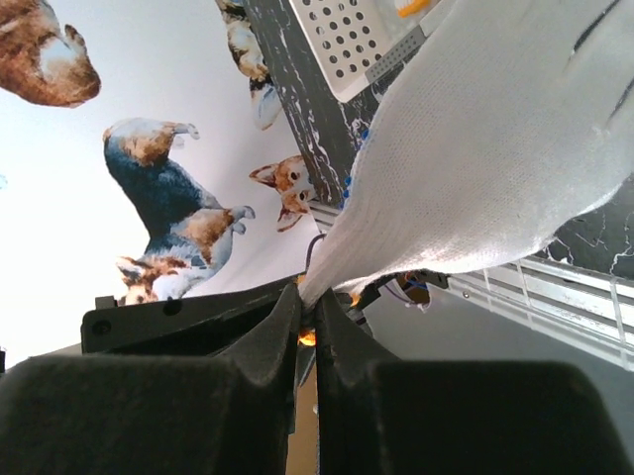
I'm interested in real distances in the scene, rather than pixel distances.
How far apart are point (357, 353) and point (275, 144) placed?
768 millimetres

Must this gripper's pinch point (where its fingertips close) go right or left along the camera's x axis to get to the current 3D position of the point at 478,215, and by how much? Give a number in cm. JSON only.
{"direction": "right", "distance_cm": 6.2}

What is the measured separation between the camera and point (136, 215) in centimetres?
71.2

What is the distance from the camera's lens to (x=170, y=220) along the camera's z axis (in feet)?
2.43

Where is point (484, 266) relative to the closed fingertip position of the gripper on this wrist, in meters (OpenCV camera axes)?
(0.072, -0.009, 0.011)

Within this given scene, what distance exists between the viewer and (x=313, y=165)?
741 millimetres

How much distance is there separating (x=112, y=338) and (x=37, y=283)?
0.62 meters

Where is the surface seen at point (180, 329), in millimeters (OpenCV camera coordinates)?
(-64, 41, 180)

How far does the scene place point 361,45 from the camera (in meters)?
0.39

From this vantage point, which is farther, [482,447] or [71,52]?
[71,52]

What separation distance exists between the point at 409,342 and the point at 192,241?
466 millimetres

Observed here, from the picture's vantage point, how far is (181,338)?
18.4cm

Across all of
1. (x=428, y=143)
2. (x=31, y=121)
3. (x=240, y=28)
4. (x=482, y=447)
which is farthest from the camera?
(x=240, y=28)

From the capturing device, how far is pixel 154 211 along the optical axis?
0.72m

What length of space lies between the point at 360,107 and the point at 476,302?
0.29 m

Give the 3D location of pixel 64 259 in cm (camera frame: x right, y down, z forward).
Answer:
(-44.1, 3.1, 67.1)

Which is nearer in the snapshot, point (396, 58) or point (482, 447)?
point (482, 447)

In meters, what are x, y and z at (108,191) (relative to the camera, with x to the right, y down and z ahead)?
(-0.372, -0.090, 0.686)

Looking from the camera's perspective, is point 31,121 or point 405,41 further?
point 31,121

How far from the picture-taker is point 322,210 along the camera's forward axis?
2.651ft

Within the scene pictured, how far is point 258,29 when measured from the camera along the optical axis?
2.171ft

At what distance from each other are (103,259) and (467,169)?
715 mm

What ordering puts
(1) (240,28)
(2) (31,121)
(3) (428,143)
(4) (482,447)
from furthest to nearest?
(1) (240,28), (2) (31,121), (3) (428,143), (4) (482,447)

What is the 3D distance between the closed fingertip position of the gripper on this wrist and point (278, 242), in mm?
706

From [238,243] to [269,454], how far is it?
0.77 metres

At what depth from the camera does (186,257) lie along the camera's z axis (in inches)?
30.18

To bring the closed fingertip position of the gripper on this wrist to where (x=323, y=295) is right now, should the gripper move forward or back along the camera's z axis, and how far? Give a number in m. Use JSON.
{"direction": "back", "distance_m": 0.023}
